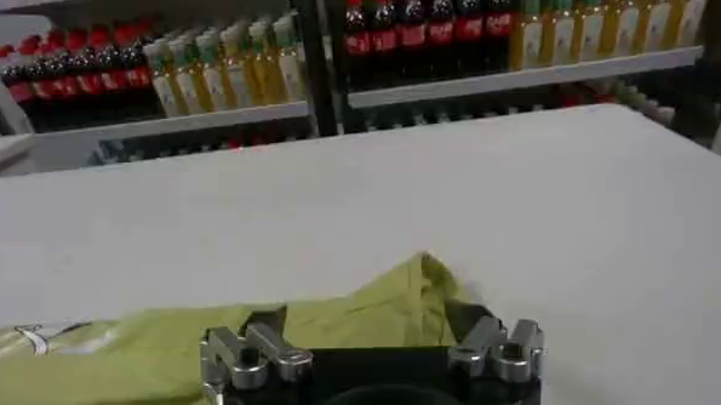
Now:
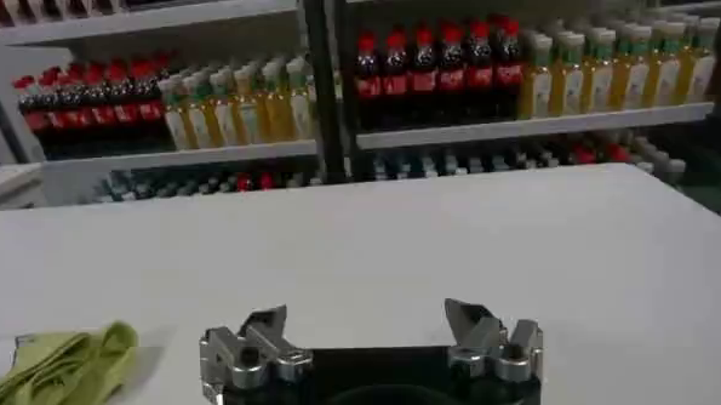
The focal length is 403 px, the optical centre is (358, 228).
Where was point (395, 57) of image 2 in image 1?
[384, 11]
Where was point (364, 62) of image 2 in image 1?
[352, 18]
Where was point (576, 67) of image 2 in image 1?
[566, 14]
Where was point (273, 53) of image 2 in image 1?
[258, 13]
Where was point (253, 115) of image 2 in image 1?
[242, 78]
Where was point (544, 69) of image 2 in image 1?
[534, 18]
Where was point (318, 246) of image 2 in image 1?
[314, 194]
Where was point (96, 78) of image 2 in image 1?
[78, 45]
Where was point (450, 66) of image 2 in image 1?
[438, 18]
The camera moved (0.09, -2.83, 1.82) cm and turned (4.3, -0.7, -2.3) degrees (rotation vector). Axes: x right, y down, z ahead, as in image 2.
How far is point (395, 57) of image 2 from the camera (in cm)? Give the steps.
Same point in image 1: (384, 11)
Lens distortion: small
Without the rotation = (384, 11) rotated by (-4.3, 0.7, 2.3) degrees = (396, 50)
Disparity in y = 50 - 57 = -7 px, too small to triangulate
Depth by eye ≈ 102.7 cm
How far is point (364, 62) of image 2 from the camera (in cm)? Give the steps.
Same point in image 1: (352, 18)
Lens distortion: small
Without the rotation = (352, 18) rotated by (-4.3, 0.7, 2.3) degrees = (365, 55)
Disparity in y = 55 - 62 = -7 px, too small to triangulate
Depth by eye ≈ 102.7 cm
